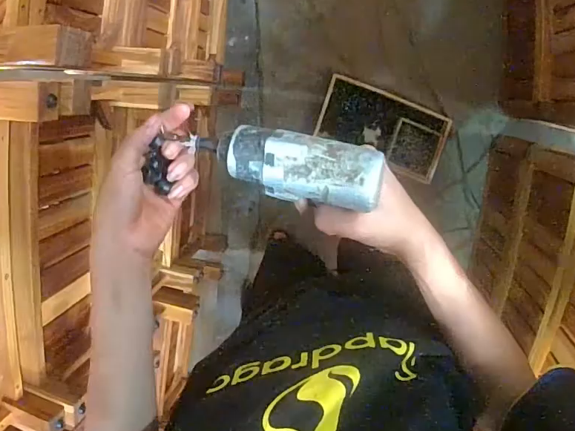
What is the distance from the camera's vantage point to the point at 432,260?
37.9 cm

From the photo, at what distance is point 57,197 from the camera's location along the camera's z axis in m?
0.650

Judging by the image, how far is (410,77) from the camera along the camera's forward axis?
119.7cm

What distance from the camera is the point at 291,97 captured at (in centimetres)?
126.4

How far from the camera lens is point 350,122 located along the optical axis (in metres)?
1.258

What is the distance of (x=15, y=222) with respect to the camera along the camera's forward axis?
0.501 metres

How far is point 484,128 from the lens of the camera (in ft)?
3.941

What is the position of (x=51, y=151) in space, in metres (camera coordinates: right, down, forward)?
(-0.361, -0.100, 0.630)

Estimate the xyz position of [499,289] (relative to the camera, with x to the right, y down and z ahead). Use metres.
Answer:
(0.548, 0.183, 1.058)

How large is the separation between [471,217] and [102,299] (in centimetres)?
118.3

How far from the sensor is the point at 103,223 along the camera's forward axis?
0.352 meters

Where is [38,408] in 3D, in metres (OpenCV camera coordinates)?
(-0.344, 0.288, 0.545)

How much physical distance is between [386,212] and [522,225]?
31.49 inches

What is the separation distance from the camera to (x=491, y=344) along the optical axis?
1.252 ft
